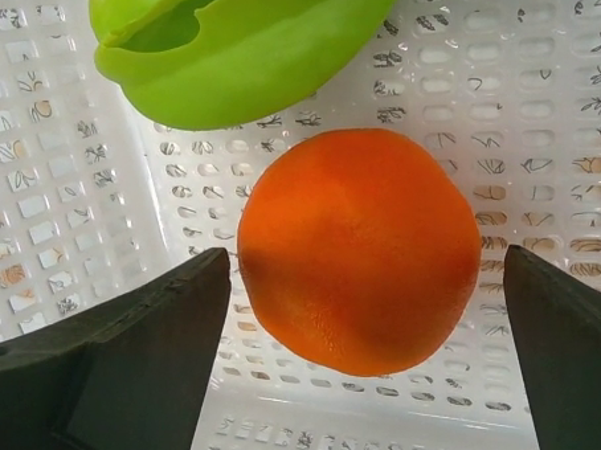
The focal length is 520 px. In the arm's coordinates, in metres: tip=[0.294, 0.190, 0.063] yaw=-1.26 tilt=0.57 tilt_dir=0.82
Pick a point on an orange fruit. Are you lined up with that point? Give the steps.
Orange fruit: at (360, 236)
Where the gripper would land: (366, 259)
Gap right in the image: about 0.003 m
Gap up in the image: about 0.013 m
Image right, in the arm's axes = (cos(yaw), sin(yaw)) = (cos(-1.26), sin(-1.26)) = (0.306, -0.952)
Image up, in the arm's axes = (-sin(yaw), cos(yaw)) = (0.952, 0.306)
Move = gap right * image right + gap up * image up = 0.003 * (0.306, -0.952) + 0.013 * (0.952, 0.306) = (0.013, 0.001) m
Target = tip + move = (0.294, 0.190) + (0.013, 0.001) = (0.307, 0.191) m
Distance to move = sqrt(0.013^2 + 0.001^2) = 0.013 m
Lined up (within 0.02 m)? 0.013 < 0.02, so yes
